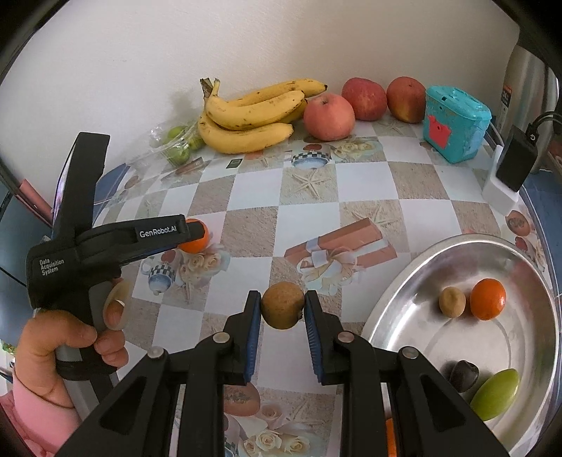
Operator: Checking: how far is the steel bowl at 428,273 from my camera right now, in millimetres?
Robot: Estimated at 141 millimetres.
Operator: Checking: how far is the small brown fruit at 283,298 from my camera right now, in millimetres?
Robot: Estimated at 110 millimetres.
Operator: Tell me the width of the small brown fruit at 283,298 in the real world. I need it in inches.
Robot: Close to 0.9 inches.
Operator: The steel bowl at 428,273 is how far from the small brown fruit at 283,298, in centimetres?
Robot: Around 12.1 centimetres, point to point.
